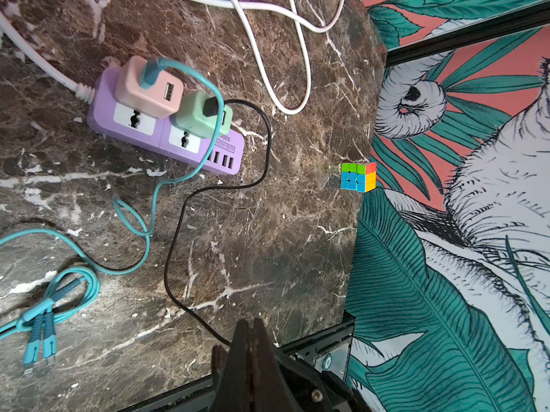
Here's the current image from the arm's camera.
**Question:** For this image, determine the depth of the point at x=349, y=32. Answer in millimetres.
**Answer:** Looks like 503 mm.

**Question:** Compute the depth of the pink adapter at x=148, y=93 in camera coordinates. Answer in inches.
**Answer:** 6.1 in from the camera.

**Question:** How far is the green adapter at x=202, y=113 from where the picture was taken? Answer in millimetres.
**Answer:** 188 mm.

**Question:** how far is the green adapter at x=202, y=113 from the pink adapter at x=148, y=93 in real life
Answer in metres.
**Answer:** roughly 0.044 m

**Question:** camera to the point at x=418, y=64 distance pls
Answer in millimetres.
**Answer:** Maybe 694 mm.

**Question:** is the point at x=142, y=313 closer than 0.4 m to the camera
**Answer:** yes

